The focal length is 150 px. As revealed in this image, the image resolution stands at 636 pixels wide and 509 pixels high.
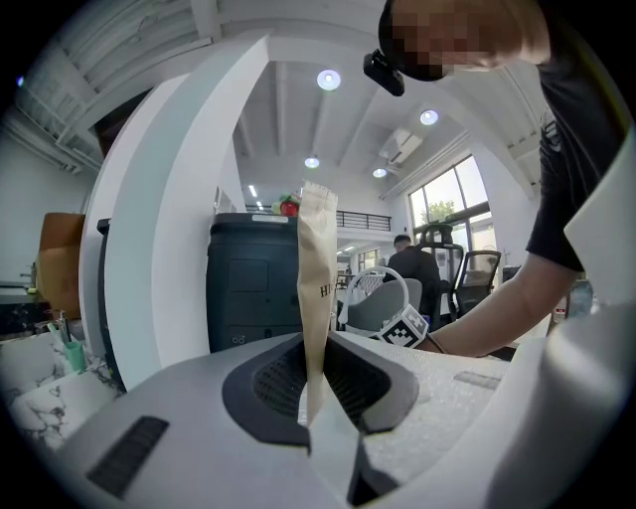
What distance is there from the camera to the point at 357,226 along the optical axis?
6.582 m

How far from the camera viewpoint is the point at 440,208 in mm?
4541

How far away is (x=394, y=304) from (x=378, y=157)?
6677 mm

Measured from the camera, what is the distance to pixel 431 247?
0.955 m

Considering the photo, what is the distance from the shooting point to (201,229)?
40.6cm

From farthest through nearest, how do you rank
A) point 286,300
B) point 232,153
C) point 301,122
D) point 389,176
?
point 389,176 > point 301,122 > point 232,153 > point 286,300

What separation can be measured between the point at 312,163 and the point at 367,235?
3.853 metres

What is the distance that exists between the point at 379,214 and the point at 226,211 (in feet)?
21.226

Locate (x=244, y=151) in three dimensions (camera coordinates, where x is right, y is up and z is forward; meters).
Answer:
(-2.914, 4.240, 4.951)

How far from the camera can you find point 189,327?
1.066ft

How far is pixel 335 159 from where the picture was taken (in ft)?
18.590

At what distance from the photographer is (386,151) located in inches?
187.43

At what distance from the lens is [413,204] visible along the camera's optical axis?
5731 millimetres

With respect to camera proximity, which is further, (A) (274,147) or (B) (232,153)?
(A) (274,147)

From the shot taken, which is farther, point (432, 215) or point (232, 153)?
point (432, 215)

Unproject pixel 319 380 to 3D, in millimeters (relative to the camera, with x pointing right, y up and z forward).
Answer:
(2, -96, 97)

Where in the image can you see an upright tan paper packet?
(319, 278)

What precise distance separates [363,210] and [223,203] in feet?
19.608
